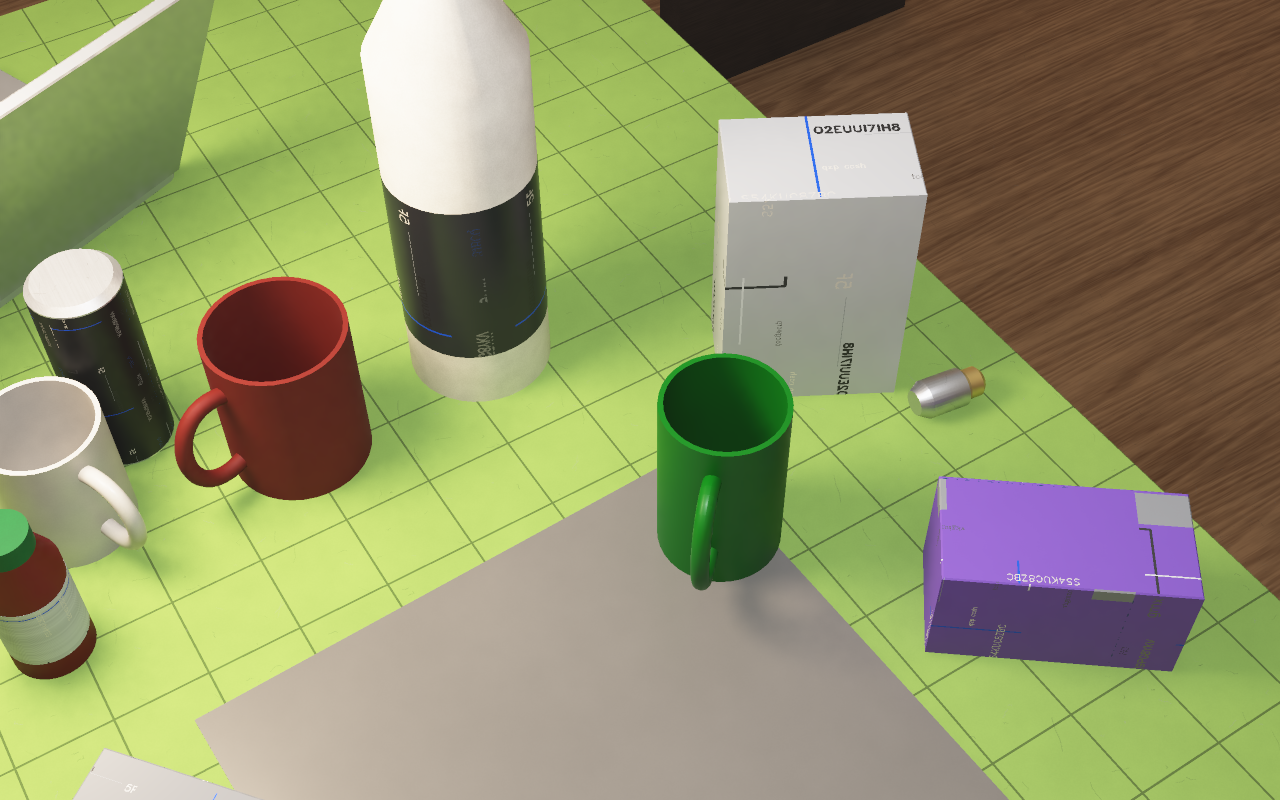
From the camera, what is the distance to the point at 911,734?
2.773 feet

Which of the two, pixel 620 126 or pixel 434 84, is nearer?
pixel 434 84

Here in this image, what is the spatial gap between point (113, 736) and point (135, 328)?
0.223 m

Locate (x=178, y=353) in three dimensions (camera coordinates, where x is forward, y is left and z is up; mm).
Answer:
(1025, 291, 29)

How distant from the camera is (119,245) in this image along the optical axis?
42.91 inches

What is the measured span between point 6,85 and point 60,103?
12.63 inches

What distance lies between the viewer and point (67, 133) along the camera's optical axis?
0.938 meters

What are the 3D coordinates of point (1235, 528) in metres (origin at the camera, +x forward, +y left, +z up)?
(1.925, -0.704, -0.152)

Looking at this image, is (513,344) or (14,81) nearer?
(513,344)

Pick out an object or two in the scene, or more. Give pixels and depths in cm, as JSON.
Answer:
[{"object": "box", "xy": [1060, 573], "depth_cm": 82.7}]

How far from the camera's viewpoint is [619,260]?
1.078m

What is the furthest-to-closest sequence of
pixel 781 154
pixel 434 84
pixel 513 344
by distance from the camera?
pixel 513 344
pixel 781 154
pixel 434 84

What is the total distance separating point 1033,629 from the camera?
2.794 ft

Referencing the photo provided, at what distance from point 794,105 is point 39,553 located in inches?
70.24

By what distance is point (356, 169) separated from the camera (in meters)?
1.139

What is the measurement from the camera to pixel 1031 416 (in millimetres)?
987

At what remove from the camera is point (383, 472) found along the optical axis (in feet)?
3.156

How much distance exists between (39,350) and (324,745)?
0.353 meters
